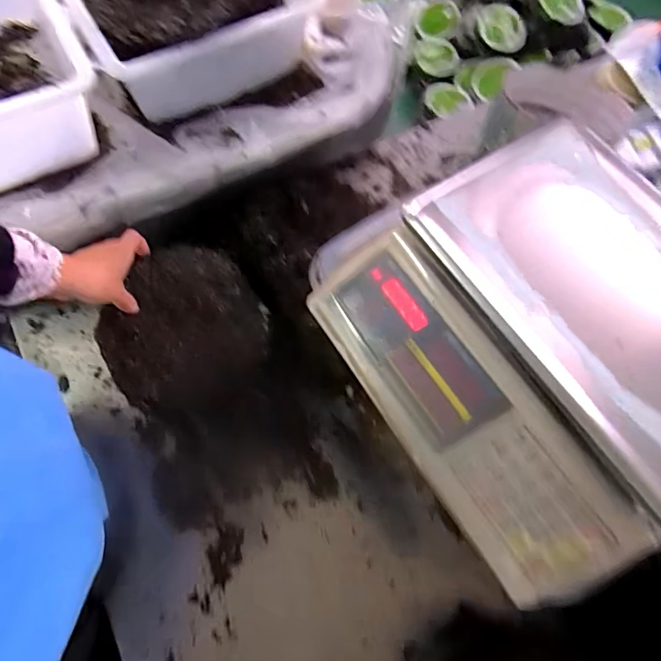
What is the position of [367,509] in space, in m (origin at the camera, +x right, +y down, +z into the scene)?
(0.043, 0.226, 0.618)

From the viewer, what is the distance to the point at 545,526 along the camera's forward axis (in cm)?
41.3

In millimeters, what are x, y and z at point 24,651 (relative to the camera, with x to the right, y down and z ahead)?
(-167, 174, 248)

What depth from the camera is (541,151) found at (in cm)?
47.3

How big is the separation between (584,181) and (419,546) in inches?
17.84

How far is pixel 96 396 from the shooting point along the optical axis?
61.4cm

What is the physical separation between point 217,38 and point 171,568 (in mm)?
625

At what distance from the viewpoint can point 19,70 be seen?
58.2 centimetres

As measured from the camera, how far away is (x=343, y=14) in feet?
2.247

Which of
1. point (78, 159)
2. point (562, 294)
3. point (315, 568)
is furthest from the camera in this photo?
point (315, 568)

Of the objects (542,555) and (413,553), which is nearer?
(542,555)

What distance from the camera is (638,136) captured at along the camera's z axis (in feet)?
2.677

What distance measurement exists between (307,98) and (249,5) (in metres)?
0.139

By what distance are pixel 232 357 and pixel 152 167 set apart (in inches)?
10.09

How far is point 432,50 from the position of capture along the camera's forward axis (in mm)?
1773

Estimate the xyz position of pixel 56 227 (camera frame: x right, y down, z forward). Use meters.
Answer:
(-0.316, -0.118, 0.497)

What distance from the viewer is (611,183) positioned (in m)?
0.465

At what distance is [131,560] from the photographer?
0.557 meters

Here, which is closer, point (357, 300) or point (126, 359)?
point (357, 300)

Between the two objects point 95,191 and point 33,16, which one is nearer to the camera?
point 95,191

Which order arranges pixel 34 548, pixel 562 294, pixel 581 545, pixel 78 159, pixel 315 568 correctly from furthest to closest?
1. pixel 315 568
2. pixel 78 159
3. pixel 562 294
4. pixel 581 545
5. pixel 34 548

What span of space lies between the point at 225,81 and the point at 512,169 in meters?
0.363

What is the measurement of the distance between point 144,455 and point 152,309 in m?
0.196
